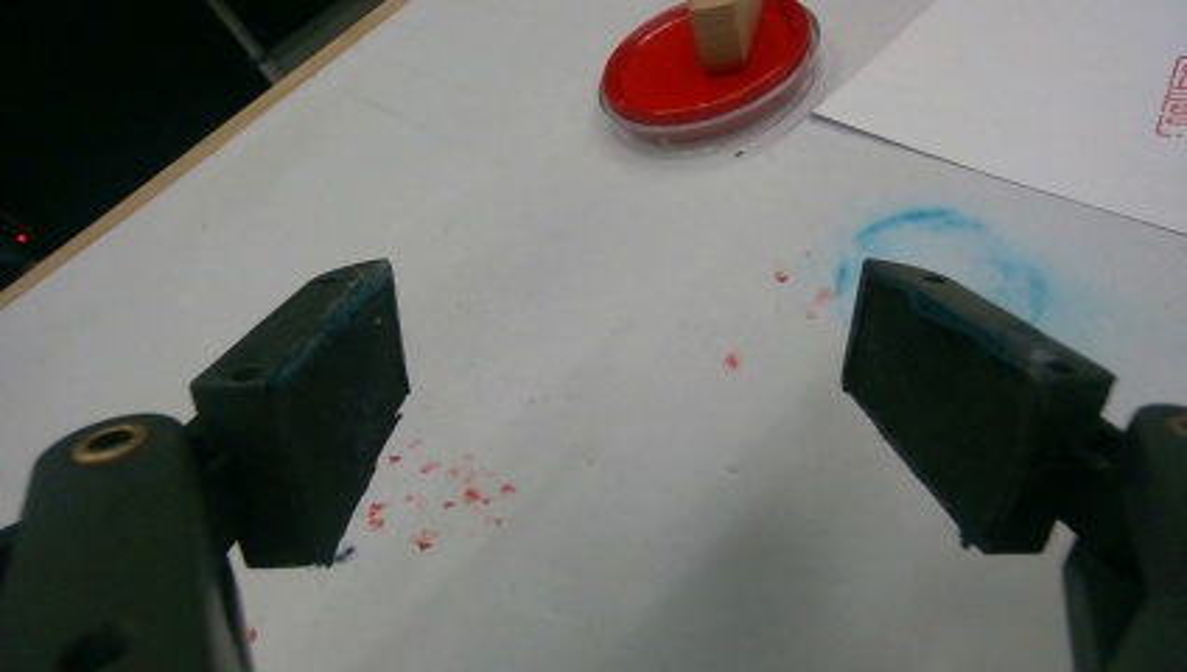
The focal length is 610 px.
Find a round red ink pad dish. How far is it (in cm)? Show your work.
Location: (673, 105)
Opposite edges: (602, 77), (815, 69)
Span in pixels = sqrt((815 - 602)^2 + (77 - 69)^2) = 213 px
Physical span ≈ 7.6 cm
Depth = focal length * physical span / span in pixels = 610 * 7.6 / 213 = 21.8 cm
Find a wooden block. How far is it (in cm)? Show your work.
Location: (718, 40)
Opposite edges: (695, 36), (751, 36)
Span in pixels = 751 - 695 = 56 px
Physical span ≈ 1.9 cm
Depth = focal length * physical span / span in pixels = 610 * 1.9 / 56 = 20.7 cm
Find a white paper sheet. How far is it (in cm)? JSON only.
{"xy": [1031, 91], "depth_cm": 17.3}
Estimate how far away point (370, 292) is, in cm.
9.4
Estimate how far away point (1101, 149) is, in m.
0.154
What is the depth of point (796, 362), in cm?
15.0
